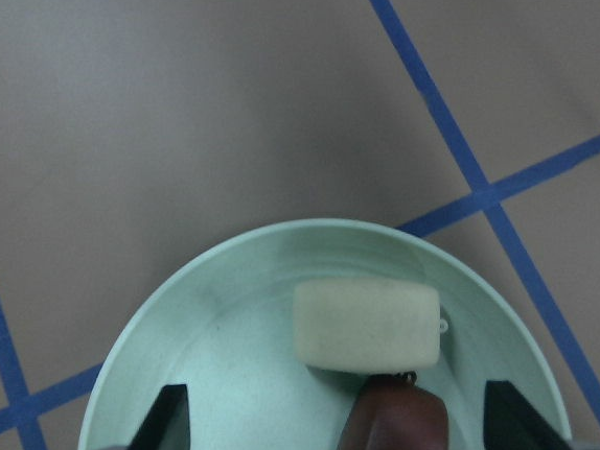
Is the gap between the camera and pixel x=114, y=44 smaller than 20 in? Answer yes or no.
yes

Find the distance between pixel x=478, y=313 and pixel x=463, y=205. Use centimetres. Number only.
5.6

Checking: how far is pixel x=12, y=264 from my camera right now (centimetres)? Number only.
23.0

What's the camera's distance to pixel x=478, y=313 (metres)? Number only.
0.215

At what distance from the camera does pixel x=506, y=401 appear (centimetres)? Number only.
13.2

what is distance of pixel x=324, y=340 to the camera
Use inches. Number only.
7.8

